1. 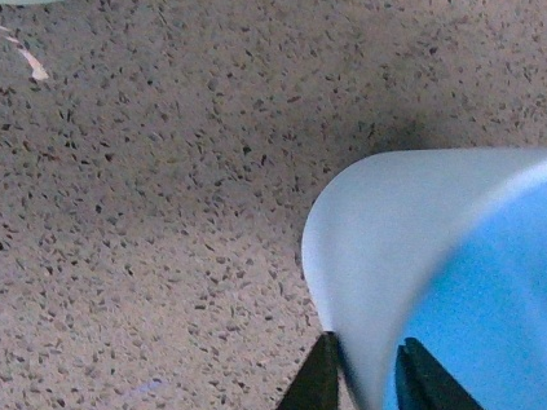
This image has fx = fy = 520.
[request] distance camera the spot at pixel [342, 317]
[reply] 9.9 cm
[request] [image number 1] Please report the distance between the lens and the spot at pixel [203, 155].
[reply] 16.5 cm
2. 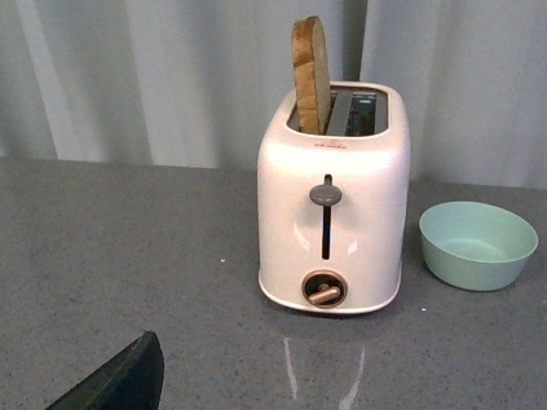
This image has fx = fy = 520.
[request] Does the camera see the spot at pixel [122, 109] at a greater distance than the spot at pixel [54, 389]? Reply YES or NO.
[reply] YES
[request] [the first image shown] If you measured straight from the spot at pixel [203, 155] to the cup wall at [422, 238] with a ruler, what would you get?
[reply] 9.6 cm
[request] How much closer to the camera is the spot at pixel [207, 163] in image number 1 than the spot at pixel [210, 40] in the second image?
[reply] 53.2 cm
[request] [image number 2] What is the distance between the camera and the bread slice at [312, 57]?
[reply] 43.6 cm
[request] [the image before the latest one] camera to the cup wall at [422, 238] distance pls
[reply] 8.3 cm
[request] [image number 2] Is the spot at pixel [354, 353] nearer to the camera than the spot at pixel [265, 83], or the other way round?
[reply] the spot at pixel [354, 353]
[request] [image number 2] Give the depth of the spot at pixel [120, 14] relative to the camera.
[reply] 69.9 cm
